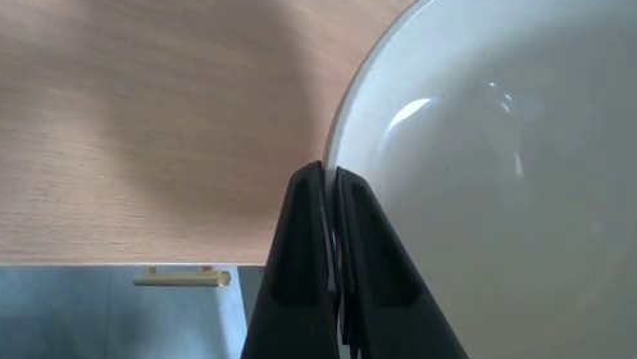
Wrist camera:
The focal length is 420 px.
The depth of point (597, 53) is 154 millimetres.
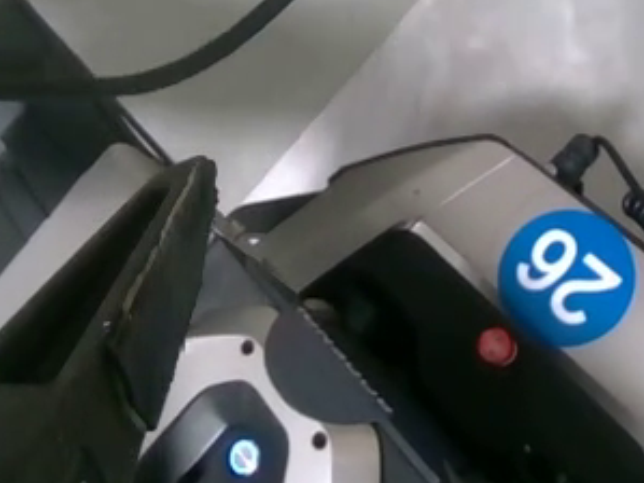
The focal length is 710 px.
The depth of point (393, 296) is 523 millimetres.
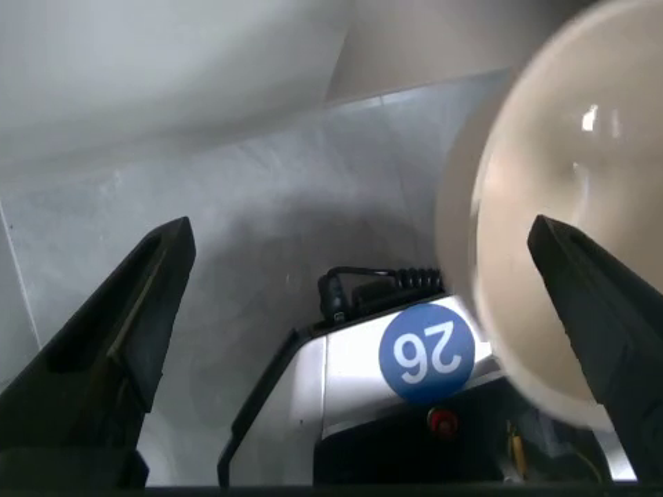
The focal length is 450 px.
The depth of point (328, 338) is 430 millimetres.
